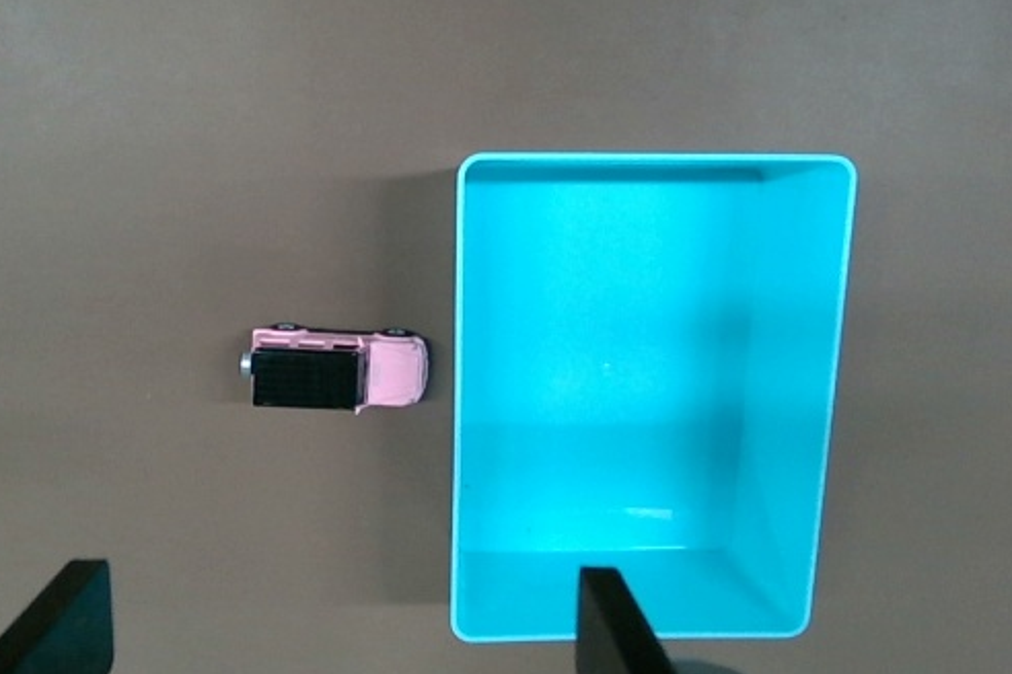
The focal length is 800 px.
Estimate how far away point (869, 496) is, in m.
0.623
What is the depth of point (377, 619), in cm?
63.4
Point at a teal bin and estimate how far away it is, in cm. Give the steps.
Position in the image: (648, 307)
Opposite edges: (456, 394), (834, 400)
Size in pixels = sqrt((834 - 456)^2 + (400 - 394)^2) = 378 px
Real size: about 25.6 cm
Depth = focal length * real size / size in pixels = 800 * 25.6 / 378 = 54.2 cm
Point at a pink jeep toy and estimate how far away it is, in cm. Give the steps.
Position in the image: (301, 368)
Opposite edges: (241, 363), (426, 373)
Size in pixels = sqrt((426 - 241)^2 + (373 - 363)^2) = 185 px
Real size: about 13.0 cm
Depth = focal length * real size / size in pixels = 800 * 13.0 / 185 = 56.2 cm
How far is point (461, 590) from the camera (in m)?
0.578
